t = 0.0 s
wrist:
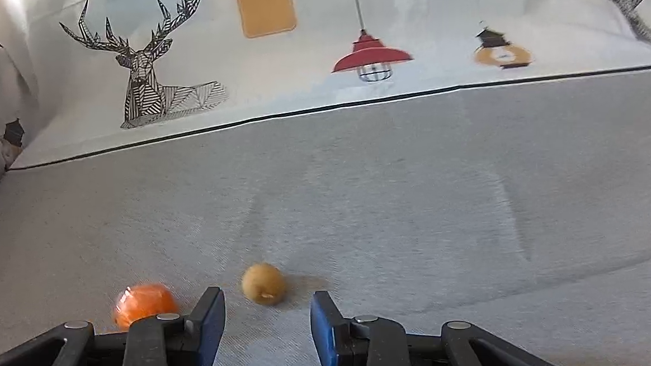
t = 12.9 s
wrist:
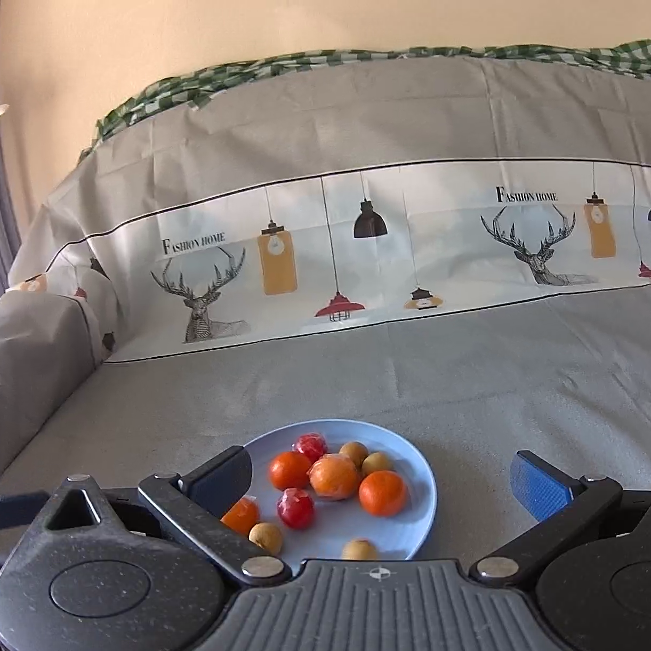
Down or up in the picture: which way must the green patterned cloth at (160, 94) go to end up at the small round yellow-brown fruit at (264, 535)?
down
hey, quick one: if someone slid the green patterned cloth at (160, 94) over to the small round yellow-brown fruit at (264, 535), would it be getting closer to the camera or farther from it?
closer
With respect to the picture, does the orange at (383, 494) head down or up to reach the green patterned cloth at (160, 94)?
up
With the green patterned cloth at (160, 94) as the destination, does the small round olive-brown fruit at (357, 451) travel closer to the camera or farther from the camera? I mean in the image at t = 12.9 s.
farther
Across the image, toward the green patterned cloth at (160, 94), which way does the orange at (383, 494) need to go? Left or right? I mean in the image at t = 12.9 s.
left
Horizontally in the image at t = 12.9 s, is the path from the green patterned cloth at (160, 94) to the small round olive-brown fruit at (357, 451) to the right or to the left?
right
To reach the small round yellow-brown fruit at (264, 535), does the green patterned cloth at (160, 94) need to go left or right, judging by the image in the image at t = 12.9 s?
right
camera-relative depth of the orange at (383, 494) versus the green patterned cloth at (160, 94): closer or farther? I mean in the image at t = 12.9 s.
closer
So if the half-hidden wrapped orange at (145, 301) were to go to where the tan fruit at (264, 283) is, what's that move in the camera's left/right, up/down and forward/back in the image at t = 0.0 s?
74 mm right, then 13 mm up, then 3 mm forward
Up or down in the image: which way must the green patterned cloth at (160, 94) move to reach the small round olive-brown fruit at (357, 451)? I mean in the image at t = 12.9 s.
down
